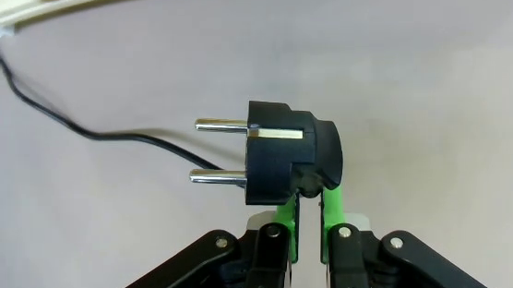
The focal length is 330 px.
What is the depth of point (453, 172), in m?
0.266
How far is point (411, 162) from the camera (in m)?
0.267
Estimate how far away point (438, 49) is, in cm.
25.9
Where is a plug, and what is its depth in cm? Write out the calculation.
Position in the image: (293, 150)
Edge pixels: (263, 204), (271, 102)
Apparent size = sqrt((271 - 263)^2 + (204 - 102)^2) = 102 px
Actual size: about 3.6 cm
Distance from the camera = focal length * actual size / apparent size = 330 * 3.6 / 102 = 11.6 cm
